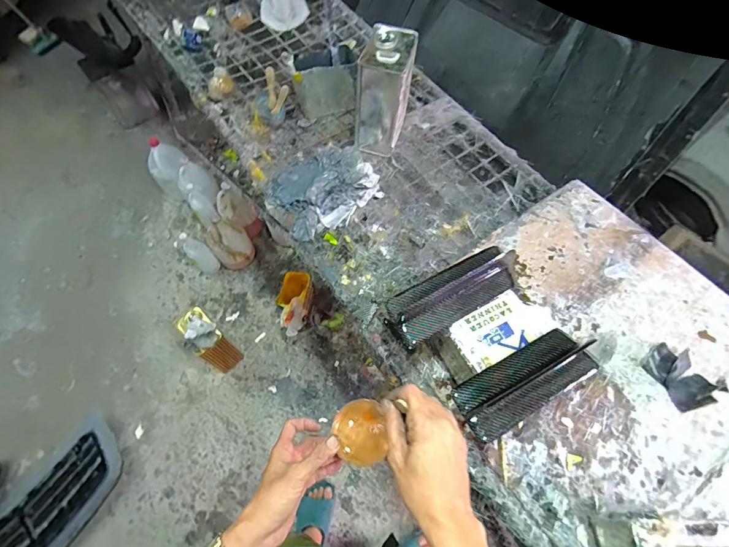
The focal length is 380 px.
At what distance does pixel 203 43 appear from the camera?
1202 mm

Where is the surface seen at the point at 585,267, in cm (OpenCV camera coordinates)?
(48.7, -1.4, 83.2)

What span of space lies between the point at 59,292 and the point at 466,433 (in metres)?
1.782

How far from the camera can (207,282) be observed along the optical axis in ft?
5.348

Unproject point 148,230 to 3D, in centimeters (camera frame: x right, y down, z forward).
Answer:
(-99.9, -19.7, 174.5)

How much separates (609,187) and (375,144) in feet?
3.036

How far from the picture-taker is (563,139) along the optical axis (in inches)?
57.95

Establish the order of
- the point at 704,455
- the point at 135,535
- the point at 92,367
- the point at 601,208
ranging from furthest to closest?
the point at 92,367 → the point at 135,535 → the point at 601,208 → the point at 704,455

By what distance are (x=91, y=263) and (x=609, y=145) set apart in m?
2.170

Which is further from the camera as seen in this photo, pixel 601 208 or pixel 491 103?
pixel 491 103

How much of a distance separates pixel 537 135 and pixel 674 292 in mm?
953

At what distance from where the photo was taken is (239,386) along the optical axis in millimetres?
1424

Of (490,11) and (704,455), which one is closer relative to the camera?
(704,455)

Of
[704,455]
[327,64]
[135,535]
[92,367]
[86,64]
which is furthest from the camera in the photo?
[86,64]

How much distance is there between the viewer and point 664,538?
503 millimetres

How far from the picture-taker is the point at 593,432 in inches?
26.74

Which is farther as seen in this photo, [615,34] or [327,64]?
[615,34]

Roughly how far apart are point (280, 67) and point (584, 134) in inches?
44.01

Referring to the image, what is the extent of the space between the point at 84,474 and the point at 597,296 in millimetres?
1606

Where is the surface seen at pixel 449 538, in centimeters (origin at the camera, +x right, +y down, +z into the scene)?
(7.2, 22.5, 32.1)

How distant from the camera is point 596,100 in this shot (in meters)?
1.361

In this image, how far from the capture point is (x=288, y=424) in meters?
0.485

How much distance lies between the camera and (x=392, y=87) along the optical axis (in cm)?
82.0
